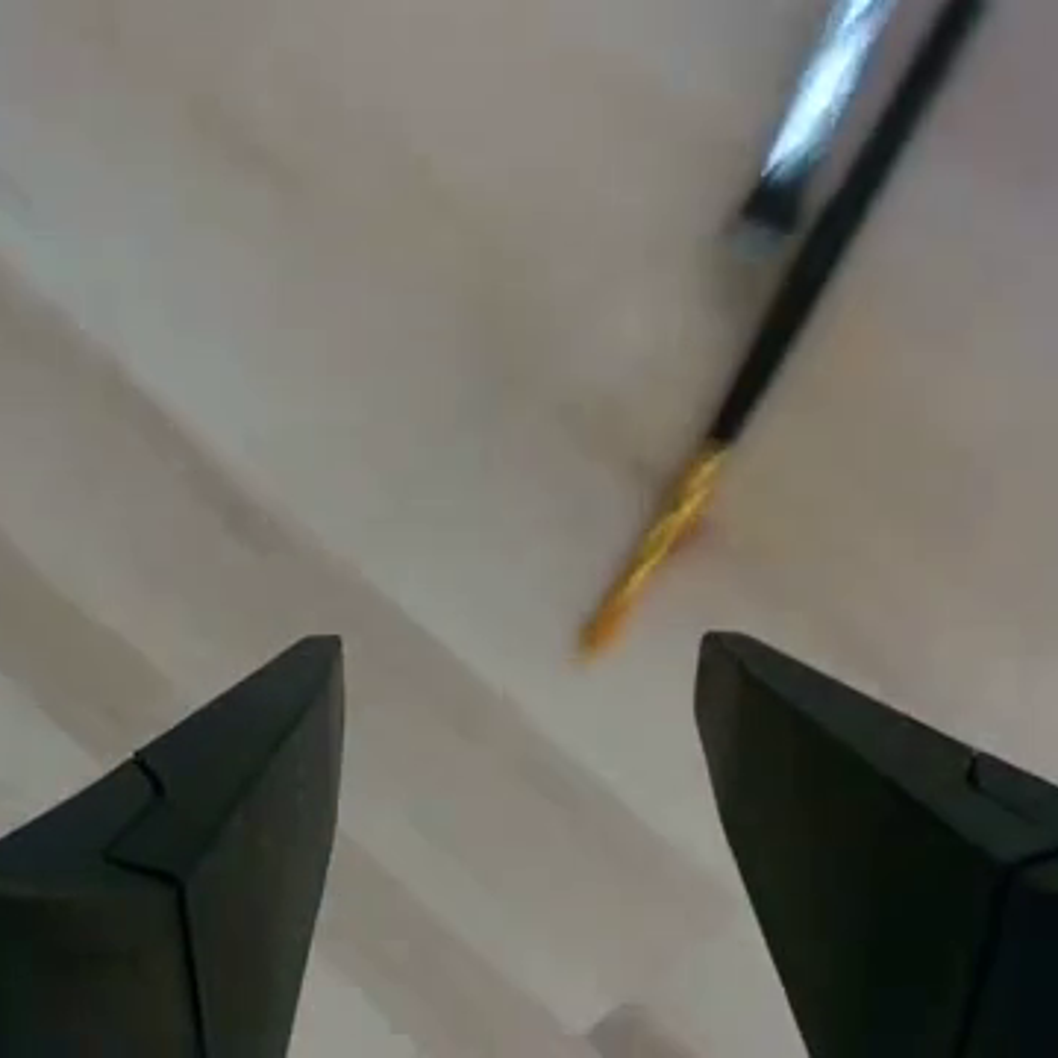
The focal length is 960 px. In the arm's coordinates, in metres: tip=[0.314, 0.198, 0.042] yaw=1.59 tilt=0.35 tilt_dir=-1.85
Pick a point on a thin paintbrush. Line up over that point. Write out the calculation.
Thin paintbrush: at (824, 248)
Where the gripper would land: (621, 562)
Offset right in the picture ≈ 0.026 m
Offset up in the picture ≈ 0.049 m
Picture right, in the arm's axes = (cos(yaw), sin(yaw)) = (cos(1.59), sin(1.59)) = (-0.019, 1.000)
Picture up, in the arm's axes = (-sin(yaw), cos(yaw)) = (-1.000, -0.019)
Move = offset right · picture right + offset up · picture up = 0.026 · (-0.019, 1.000) + 0.049 · (-1.000, -0.019) = (-0.049, 0.025) m
Goal = tip + move = (0.314, 0.198) + (-0.049, 0.025) = (0.265, 0.223) m
Length of the move = √((-0.049)² + 0.025²) = 0.055 m
Lined up already (within 0.02 m)? 0.055 ≥ 0.02, so no
